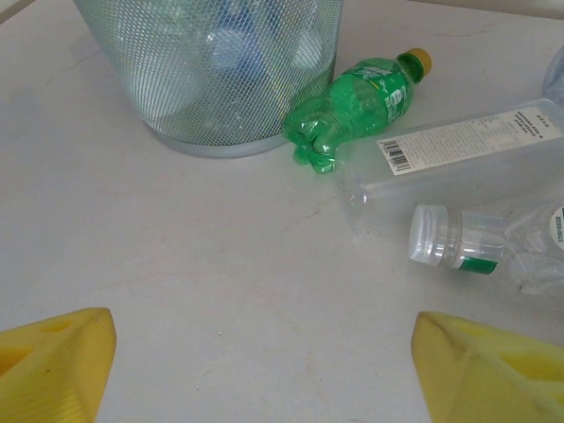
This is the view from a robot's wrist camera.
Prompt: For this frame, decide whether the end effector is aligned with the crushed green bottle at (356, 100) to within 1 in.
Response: no

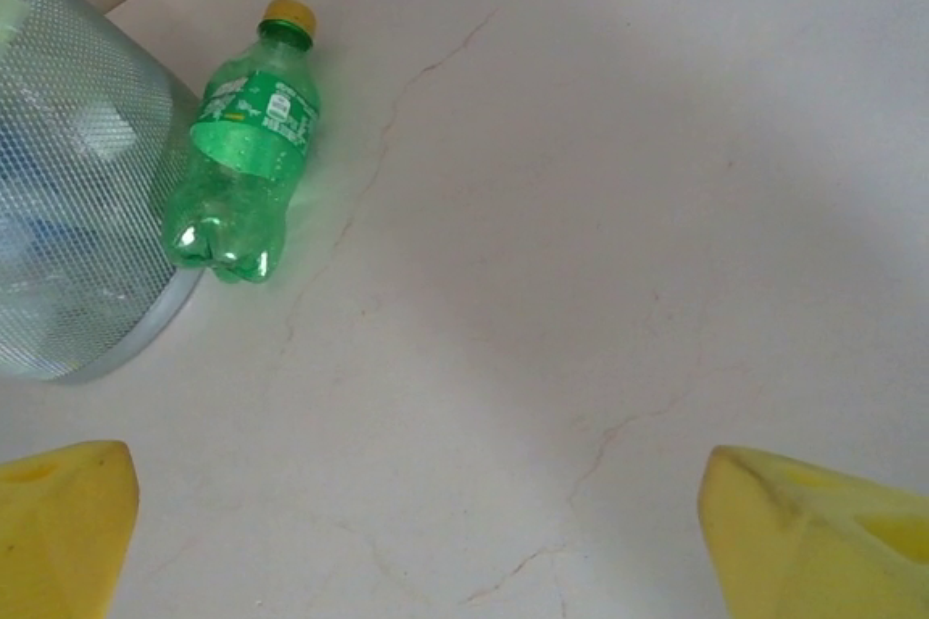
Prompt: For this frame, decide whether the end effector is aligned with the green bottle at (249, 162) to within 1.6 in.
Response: no

